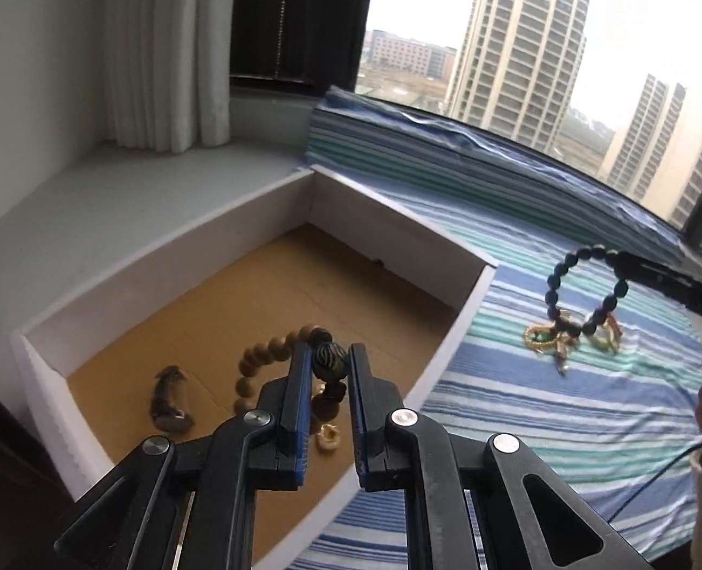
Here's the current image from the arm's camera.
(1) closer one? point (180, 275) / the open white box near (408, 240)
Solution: point (180, 275)
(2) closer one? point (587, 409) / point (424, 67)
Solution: point (587, 409)
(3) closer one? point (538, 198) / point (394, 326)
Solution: point (394, 326)
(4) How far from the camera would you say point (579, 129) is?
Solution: 694 millimeters
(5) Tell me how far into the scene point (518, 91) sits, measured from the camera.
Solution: 682 millimeters
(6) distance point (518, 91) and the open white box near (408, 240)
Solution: 620 millimeters
